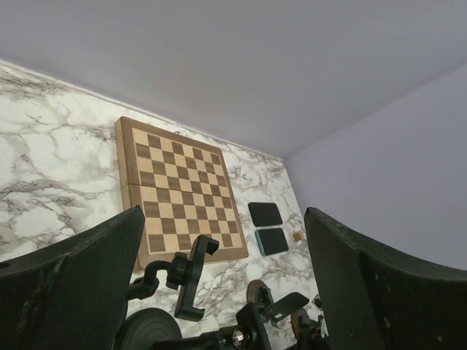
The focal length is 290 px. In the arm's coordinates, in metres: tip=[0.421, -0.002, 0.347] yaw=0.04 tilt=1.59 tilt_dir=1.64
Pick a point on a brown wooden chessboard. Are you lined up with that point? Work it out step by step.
Brown wooden chessboard: pixel (174, 175)
Spot straight below the gripper: (11, 328)
Offset right in the picture ≈ 0.144 m
Offset up in the picture ≈ 0.304 m
Picture right, in the arm's axes = (cos(yaw), sin(yaw)) = (cos(0.04), sin(0.04)) = (0.999, 0.040)
Picture up, in the arm's axes = (-sin(yaw), cos(yaw)) = (-0.040, 0.999)
Move = offset right * picture right + offset up * picture up = 0.144 * (0.999, 0.040) + 0.304 * (-0.040, 0.999) = (0.132, 0.309) m
Goal = tip + move = (0.421, -0.002) + (0.132, 0.309) = (0.553, 0.307) m
Length of the move = sqrt(0.132^2 + 0.309^2) = 0.336 m
Lined up (within 0.02 m)? 0.336 >= 0.02, so no
